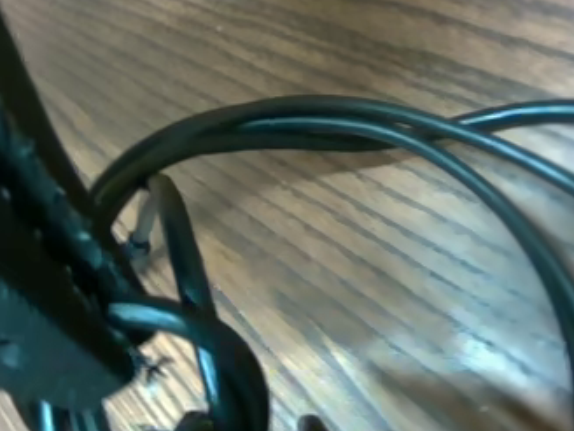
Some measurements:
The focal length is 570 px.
Can you tell if the spot at column 504, row 120 is more than 4 inches away from the camera?
Answer: Yes.
Camera-to-spot at column 23, row 137 range, in inches? Roughly is fine. Reply in plain English.
Answer: The depth is 3 inches.
what is distance of the spot at column 438, row 247 to the camera
In inches, please. Roughly is fine. Reply in plain English.
Answer: Somewhere near 6 inches.
Okay, how far behind the spot at column 27, row 123 does the spot at column 324, row 160 sit, in inches? Roughly is fine. Reply in plain English.
Answer: The spot at column 324, row 160 is 4 inches farther back.
